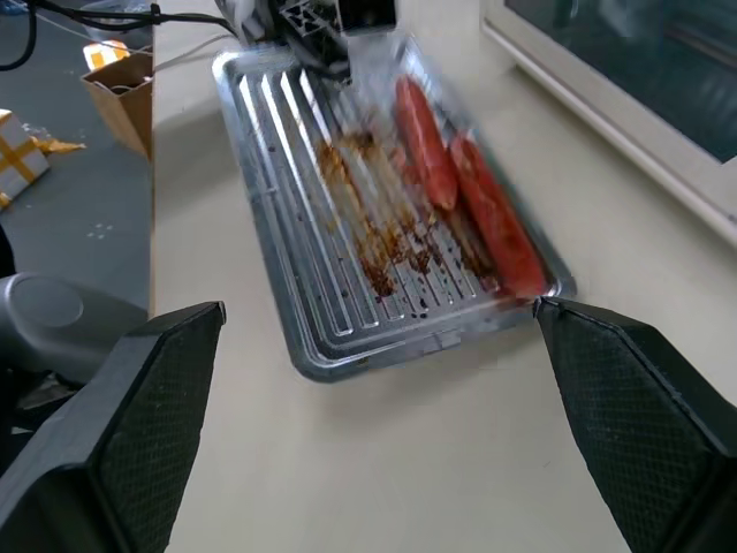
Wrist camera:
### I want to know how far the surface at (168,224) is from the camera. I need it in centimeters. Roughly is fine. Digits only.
28

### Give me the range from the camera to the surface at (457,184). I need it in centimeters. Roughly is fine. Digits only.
25

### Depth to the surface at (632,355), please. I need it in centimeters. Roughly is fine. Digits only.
7

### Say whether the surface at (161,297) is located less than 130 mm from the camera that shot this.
No.

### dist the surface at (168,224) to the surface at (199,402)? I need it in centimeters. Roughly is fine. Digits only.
22

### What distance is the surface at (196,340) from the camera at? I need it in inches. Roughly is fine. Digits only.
3

